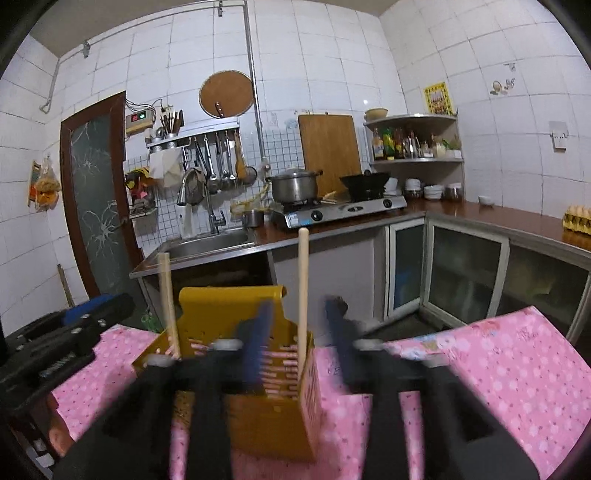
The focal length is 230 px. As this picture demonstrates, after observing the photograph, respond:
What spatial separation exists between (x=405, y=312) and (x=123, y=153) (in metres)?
2.111

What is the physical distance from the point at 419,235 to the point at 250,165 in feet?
3.627

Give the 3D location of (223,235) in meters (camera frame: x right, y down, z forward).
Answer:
(-0.400, -0.042, 1.213)

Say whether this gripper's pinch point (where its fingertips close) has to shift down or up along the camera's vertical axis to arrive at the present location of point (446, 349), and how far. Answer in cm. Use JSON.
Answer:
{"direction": "down", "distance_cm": 11.8}

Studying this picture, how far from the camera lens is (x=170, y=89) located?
3.565 feet

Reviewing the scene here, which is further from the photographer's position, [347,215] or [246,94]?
[246,94]

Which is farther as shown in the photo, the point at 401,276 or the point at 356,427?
the point at 401,276

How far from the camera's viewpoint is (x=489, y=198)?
1078mm

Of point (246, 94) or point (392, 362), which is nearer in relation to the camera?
point (392, 362)

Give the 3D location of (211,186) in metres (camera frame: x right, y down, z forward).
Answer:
(-0.474, -0.317, 1.195)

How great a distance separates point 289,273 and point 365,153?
115.1cm

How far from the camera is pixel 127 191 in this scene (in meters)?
1.172

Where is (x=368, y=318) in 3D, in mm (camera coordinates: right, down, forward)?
(441, 466, 1297)

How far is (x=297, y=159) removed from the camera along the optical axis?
4.783ft

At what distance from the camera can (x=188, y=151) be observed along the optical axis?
1.199 meters

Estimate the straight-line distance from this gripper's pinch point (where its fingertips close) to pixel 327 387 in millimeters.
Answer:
190

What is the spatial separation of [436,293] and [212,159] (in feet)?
5.208

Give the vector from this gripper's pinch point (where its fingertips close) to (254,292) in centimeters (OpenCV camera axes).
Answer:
(-3.6, 0.5, 5.8)

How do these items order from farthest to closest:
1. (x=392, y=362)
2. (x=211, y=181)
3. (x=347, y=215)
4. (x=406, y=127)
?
(x=406, y=127) → (x=211, y=181) → (x=347, y=215) → (x=392, y=362)

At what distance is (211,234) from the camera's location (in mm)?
1257

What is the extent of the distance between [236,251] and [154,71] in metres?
1.441

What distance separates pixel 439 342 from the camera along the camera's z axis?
0.880 feet

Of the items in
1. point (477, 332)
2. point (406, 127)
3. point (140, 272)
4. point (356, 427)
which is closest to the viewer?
point (356, 427)

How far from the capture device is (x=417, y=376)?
0.063 meters

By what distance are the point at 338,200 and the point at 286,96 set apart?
82.1 cm

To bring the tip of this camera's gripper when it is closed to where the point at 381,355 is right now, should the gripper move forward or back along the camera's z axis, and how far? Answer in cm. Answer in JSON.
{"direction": "back", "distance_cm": 5.6}

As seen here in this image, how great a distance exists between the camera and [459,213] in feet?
3.270
